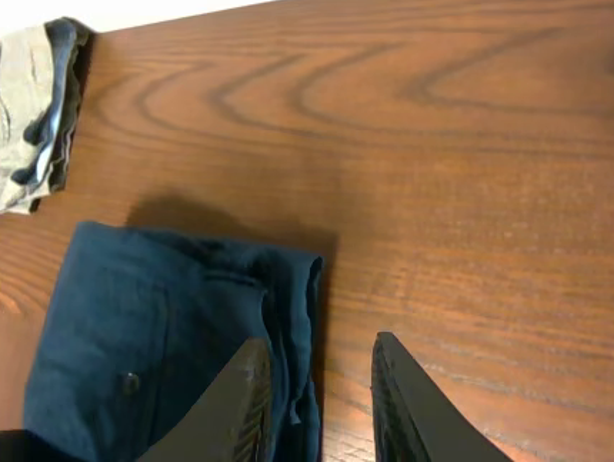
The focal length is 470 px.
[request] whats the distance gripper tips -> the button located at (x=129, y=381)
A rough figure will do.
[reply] 27 cm away.
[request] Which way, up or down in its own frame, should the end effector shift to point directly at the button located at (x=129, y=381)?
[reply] Move the gripper down.
